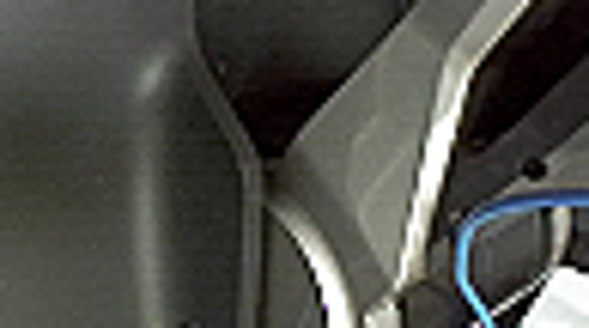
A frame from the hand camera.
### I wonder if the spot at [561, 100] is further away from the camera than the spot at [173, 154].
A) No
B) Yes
A) No

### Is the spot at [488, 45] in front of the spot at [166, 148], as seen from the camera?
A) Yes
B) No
A) Yes

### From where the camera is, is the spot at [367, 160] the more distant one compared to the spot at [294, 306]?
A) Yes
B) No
B) No

